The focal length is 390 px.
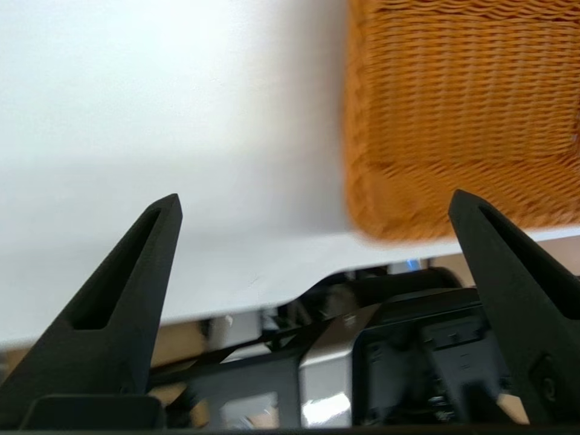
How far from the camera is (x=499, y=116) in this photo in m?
0.345

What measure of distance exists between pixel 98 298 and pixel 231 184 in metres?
0.239

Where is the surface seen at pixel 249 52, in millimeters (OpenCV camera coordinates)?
(-30, -125, 296)

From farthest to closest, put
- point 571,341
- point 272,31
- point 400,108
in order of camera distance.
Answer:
point 400,108
point 272,31
point 571,341

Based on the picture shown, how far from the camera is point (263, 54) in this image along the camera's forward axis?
11.75 inches

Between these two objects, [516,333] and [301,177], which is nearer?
[516,333]

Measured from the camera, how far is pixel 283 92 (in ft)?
1.015

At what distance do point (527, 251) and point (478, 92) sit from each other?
0.945ft

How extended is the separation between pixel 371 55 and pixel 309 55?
0.050 metres

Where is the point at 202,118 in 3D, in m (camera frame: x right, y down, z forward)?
(-0.067, -0.076, 0.300)

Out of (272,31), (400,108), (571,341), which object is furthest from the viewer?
(400,108)

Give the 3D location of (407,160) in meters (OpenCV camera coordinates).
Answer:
(0.102, -0.050, 0.339)

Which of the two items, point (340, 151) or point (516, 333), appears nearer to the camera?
point (516, 333)

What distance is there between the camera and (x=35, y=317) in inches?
12.16

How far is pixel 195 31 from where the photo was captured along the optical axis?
28.3cm

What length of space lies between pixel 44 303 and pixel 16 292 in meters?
0.022

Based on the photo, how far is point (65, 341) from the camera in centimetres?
7.1

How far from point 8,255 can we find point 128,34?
0.614 feet

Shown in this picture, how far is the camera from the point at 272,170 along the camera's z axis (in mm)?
324

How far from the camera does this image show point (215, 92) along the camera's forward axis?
29.7 centimetres

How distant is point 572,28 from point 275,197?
0.977 ft

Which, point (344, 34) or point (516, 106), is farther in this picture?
point (516, 106)

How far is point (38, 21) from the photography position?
0.259 metres
